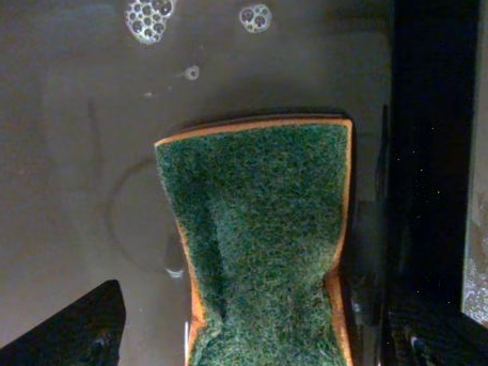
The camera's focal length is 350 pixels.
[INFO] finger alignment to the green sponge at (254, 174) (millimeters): left 1 / up 28
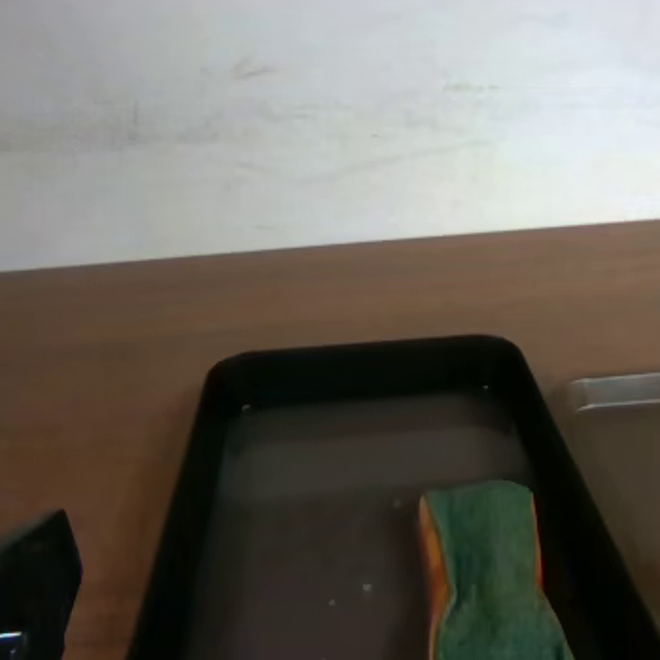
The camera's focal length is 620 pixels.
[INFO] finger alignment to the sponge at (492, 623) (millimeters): right 42 / down 133
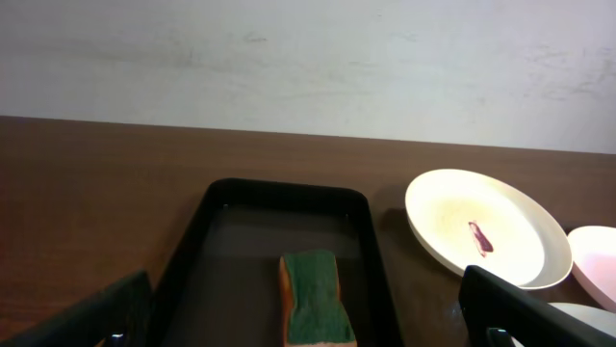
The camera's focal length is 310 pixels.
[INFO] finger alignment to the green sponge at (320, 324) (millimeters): right 9 / down 136
